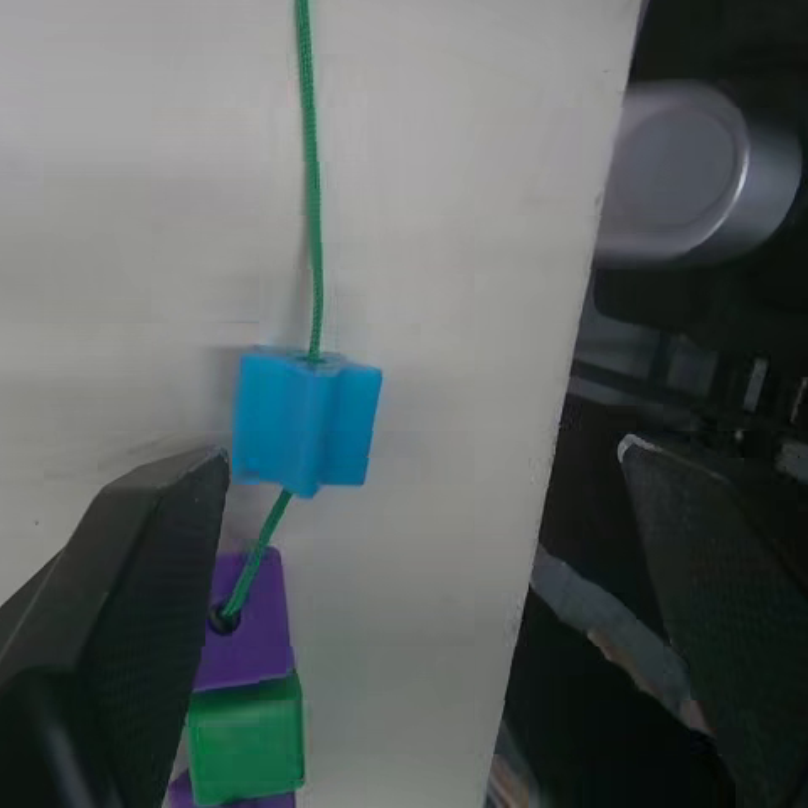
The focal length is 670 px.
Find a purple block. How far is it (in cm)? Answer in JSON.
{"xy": [244, 657], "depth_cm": 12.9}
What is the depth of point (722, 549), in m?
0.076
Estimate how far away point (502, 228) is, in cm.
14.3
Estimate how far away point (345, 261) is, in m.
0.132
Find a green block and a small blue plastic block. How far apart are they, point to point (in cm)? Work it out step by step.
Green block: pixel (244, 731), depth ~ 12.7 cm
Small blue plastic block: pixel (305, 413), depth ~ 11.4 cm
Difference across the image ~ 6.3 cm
Depth difference = 12.7 - 11.4 = 1.3 cm
Distance = sqrt(difference across the image**2 + depth difference**2) = sqrt(6.3**2 + 1.3**2) = 6.4 cm
